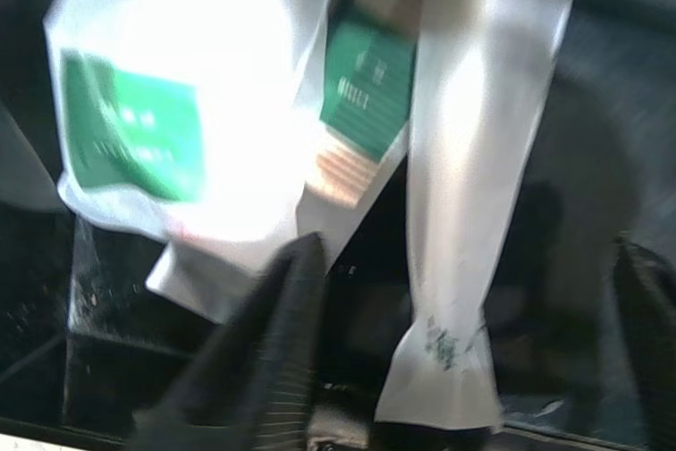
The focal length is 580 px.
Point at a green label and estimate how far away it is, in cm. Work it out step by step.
Pixel: (133, 132)
Edges: (66, 118), (201, 138)
Size in pixels = sqrt((201 - 66)^2 + (138 - 118)^2) = 136 px
Actual size: about 2.7 cm
Distance = focal length * actual size / size in pixels = 580 * 2.7 / 136 = 11.5 cm
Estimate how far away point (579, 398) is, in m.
0.18
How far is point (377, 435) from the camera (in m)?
0.16
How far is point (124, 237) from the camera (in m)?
0.16
